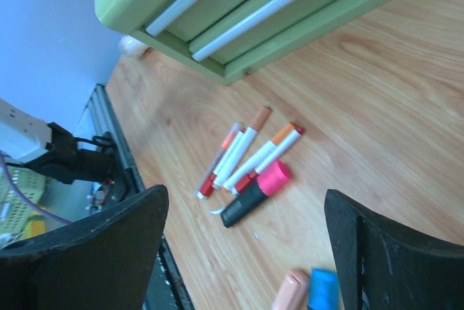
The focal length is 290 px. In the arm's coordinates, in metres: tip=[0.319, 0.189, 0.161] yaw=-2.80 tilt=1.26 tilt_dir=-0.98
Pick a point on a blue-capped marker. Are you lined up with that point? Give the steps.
Blue-capped marker: pixel (324, 285)
Where the gripper would land if lowered straight down: (351, 215)
Gap right in the picture ≈ -0.023 m
Gap up in the picture ≈ -0.060 m
Picture right, in the arm's axes = (cos(yaw), sin(yaw)) = (cos(-2.80), sin(-2.80)) = (-0.942, -0.335)
Picture up, in the arm's axes = (-sin(yaw), cos(yaw)) = (0.335, -0.942)
Move = gap right × picture right + gap up × picture up = -0.023 × (-0.942, -0.335) + (-0.060) × (0.335, -0.942) = (0.002, 0.064) m
Goal = tip + move = (0.319, 0.189) + (0.002, 0.064) = (0.321, 0.253) m
Distance to move = √(0.002² + 0.064²) = 0.064 m
Lined up (within 0.02 m)? 0.064 ≥ 0.02, so no
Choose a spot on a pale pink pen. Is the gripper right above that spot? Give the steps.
Pale pink pen: pixel (237, 126)
Where the gripper would land if lowered straight down: (351, 215)
Gap right in the picture ≈ -0.136 m
Gap up in the picture ≈ 0.123 m
Picture right, in the arm's axes = (cos(yaw), sin(yaw)) = (cos(-2.80), sin(-2.80)) = (-0.942, -0.335)
Picture up, in the arm's axes = (-sin(yaw), cos(yaw)) = (0.335, -0.942)
Move = gap right × picture right + gap up × picture up = -0.136 × (-0.942, -0.335) + 0.123 × (0.335, -0.942) = (0.169, -0.070) m
Goal = tip + move = (0.319, 0.189) + (0.169, -0.070) = (0.488, 0.119) m
Distance to move = √(0.169² + (-0.070)²) = 0.183 m
Lined up (within 0.02 m)? 0.183 ≥ 0.02, so no
